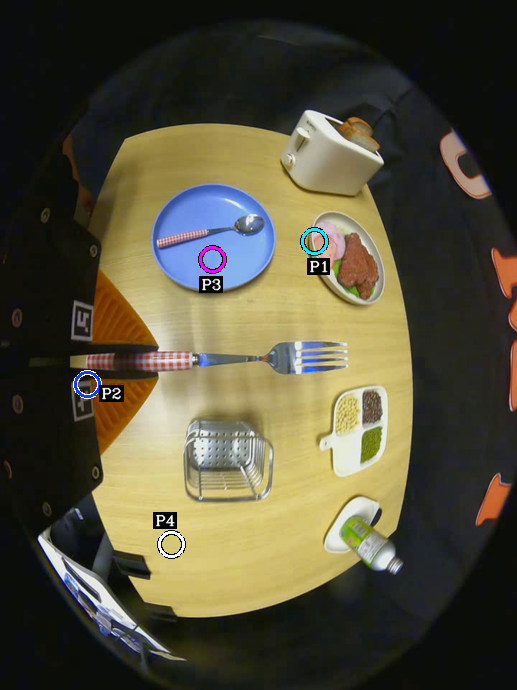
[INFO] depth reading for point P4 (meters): 0.236
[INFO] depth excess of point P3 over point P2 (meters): 0.269
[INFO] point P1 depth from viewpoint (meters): 0.390
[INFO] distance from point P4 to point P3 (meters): 0.443
